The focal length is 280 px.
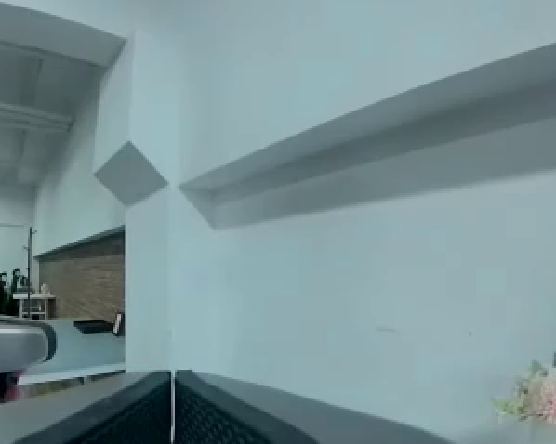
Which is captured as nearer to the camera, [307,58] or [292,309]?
[307,58]

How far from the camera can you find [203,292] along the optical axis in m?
0.985

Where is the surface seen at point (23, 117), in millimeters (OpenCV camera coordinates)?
(-3032, -1407, 2399)

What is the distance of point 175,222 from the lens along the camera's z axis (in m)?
0.946

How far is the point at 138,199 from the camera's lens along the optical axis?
1098 millimetres

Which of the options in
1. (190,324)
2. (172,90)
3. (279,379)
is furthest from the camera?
(172,90)

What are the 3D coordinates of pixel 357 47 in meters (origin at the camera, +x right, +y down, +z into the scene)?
(0.190, -0.368, 0.577)

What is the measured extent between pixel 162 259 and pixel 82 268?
206.7cm

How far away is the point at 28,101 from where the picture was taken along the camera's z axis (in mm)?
2410

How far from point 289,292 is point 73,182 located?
2.640m

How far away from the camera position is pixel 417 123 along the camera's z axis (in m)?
0.646

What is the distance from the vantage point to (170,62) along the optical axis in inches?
42.14

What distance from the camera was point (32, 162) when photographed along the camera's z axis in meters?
3.670

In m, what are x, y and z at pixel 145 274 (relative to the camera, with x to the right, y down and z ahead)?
(-0.509, 0.208, 1.000)

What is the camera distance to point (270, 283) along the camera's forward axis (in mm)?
880

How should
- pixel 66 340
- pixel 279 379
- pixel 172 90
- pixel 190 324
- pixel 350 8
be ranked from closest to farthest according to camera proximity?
pixel 350 8
pixel 279 379
pixel 190 324
pixel 172 90
pixel 66 340

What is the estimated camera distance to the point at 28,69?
6.555 ft

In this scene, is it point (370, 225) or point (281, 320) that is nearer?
point (370, 225)

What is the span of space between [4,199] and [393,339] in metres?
6.368

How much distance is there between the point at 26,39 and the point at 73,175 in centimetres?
198.4

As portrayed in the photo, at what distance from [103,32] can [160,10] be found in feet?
1.409

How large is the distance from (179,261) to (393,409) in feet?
2.530

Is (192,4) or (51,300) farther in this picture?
(51,300)
